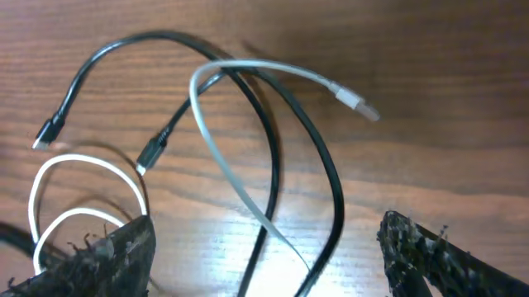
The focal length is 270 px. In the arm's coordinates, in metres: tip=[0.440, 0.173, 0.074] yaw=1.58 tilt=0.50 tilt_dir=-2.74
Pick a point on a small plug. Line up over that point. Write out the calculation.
Small plug: at (50, 130)
Going straight down, the gripper lands at: (287, 205)
Gap right in the image ≈ -0.183 m
Gap up in the image ≈ 0.051 m
Image right, in the arm's axes = (cos(yaw), sin(yaw)) = (cos(1.58), sin(1.58)) = (-0.009, 1.000)
Image up, in the arm's axes = (-sin(yaw), cos(yaw)) = (-1.000, -0.009)
Move = gap right · image right + gap up · image up = -0.183 · (-0.009, 1.000) + 0.051 · (-1.000, -0.009) = (-0.049, -0.183) m
Goal = tip + move = (0.440, 0.173) + (-0.049, -0.183) = (0.391, -0.010) m
Length of the move = √((-0.049)² + (-0.183)²) = 0.189 m
Lined up already (within 0.02 m)? 0.189 ≥ 0.02, so no
